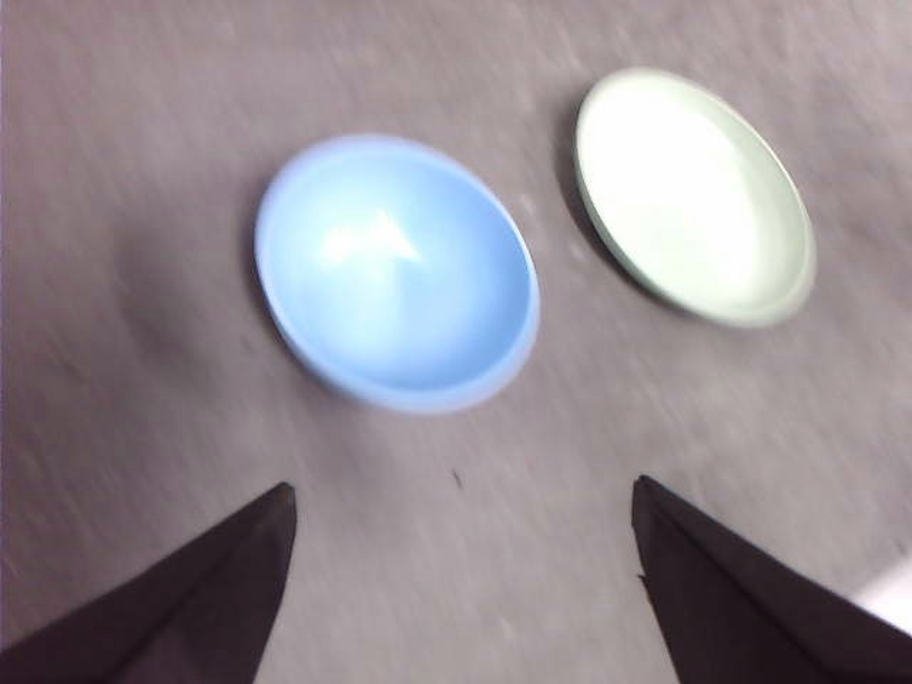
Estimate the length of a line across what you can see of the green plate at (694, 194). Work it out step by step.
Physical span ≈ 21.5 cm
Opposite edges: (585, 95), (798, 308)
Span in pixels = sqrt((798 - 585)^2 + (308 - 95)^2) = 301 px
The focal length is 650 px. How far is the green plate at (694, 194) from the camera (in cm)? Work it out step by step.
Depth = focal length * physical span / span in pixels = 650 * 21.5 / 301 = 46.4 cm
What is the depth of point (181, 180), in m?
0.345
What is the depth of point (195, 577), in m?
0.087
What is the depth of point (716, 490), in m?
0.401
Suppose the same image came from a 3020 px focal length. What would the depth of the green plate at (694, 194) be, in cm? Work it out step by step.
Depth = focal length * physical span / span in pixels = 3020 * 21.5 / 301 = 215.7 cm
